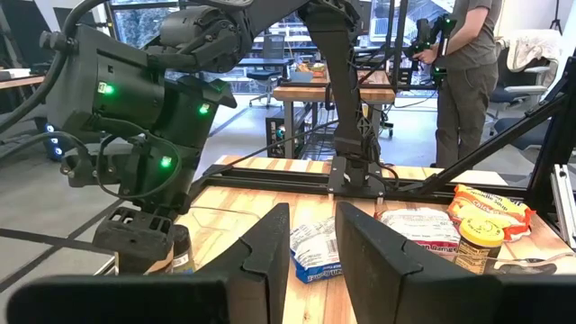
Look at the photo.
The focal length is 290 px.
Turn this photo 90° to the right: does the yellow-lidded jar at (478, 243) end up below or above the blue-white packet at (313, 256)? below
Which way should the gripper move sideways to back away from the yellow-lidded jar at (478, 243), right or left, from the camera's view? left
